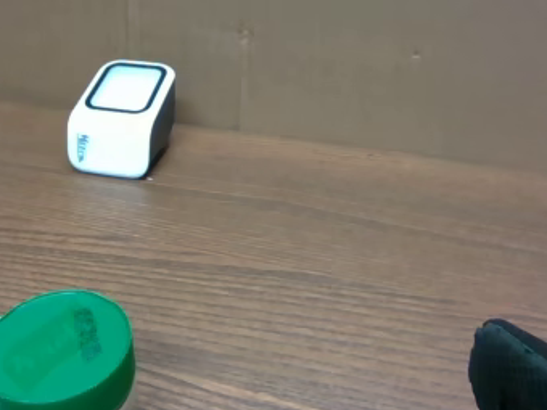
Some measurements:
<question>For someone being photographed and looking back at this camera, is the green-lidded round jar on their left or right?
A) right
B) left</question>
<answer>A) right</answer>
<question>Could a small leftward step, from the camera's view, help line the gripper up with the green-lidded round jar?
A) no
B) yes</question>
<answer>B) yes</answer>
